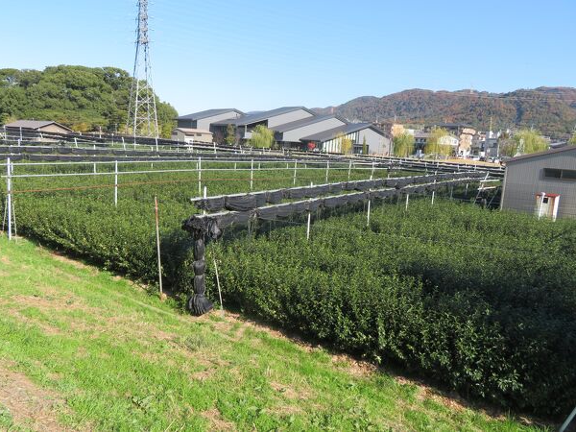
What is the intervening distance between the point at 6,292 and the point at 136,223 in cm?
376

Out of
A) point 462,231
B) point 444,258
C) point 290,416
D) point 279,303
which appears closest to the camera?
point 290,416

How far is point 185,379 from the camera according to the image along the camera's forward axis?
5555mm

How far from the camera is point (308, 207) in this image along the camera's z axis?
40.8ft

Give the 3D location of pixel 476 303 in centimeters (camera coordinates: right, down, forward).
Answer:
(283, 132, 681)

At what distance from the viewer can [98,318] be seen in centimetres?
716

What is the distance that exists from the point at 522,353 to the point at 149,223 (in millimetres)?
8409

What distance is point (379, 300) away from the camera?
699 cm

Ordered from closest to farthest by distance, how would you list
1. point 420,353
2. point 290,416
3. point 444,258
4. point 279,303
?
1. point 290,416
2. point 420,353
3. point 279,303
4. point 444,258

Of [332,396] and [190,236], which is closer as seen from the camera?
[332,396]

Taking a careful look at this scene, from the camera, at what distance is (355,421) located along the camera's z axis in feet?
17.4

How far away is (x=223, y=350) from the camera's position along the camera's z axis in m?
6.83

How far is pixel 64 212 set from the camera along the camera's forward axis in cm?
1158

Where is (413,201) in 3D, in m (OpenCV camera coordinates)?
(5.79, -0.69, 21.03)

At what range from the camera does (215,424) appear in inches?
188

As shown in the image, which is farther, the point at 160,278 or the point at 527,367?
the point at 160,278

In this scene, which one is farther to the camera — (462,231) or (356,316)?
(462,231)

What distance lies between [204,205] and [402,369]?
17.2 feet

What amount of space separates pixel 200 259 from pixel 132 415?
168 inches

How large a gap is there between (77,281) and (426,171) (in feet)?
92.6

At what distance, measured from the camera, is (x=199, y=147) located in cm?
4722

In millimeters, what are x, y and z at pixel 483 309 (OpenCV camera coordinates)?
(2854, 1367, 6638)

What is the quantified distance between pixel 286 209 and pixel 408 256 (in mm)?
3514
